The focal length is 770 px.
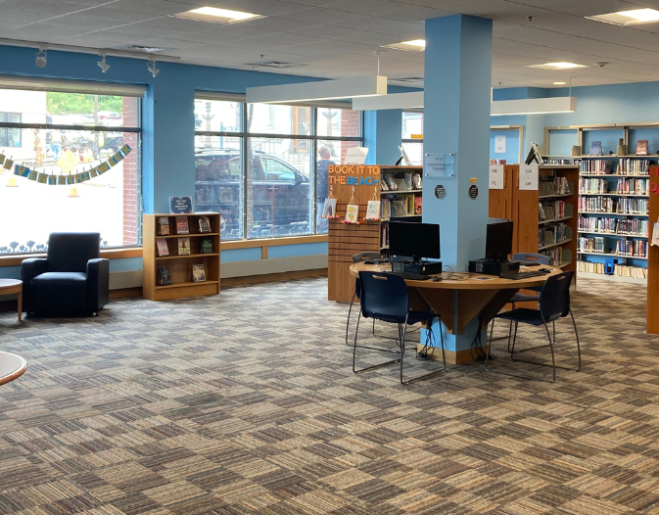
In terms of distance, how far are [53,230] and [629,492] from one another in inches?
339

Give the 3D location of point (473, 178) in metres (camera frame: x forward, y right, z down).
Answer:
(7.34, 1.40, -0.77)

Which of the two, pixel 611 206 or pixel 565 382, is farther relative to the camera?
pixel 611 206

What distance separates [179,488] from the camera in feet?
14.8

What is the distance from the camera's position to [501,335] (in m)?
8.40

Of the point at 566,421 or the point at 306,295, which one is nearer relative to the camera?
the point at 566,421

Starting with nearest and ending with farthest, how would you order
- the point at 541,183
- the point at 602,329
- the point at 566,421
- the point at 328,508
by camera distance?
the point at 328,508, the point at 566,421, the point at 602,329, the point at 541,183

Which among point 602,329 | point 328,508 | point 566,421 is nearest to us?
point 328,508

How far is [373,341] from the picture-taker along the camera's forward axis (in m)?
8.15

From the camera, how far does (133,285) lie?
11.0m

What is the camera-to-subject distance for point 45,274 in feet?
31.6

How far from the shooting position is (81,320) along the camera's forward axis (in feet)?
30.8

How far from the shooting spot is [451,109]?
7221 mm

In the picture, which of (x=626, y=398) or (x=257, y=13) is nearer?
(x=626, y=398)

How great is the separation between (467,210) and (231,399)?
2884mm

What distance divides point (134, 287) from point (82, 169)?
5.91ft

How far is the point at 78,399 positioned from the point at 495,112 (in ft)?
24.8

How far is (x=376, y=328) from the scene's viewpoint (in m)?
8.82

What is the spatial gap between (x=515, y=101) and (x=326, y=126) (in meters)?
3.82

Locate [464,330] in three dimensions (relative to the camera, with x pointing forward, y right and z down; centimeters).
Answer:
(726, 129, 69)

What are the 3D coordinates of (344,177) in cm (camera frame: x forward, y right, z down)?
(1015, 20, -106)

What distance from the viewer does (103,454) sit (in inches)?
198

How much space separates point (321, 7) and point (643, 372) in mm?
4480
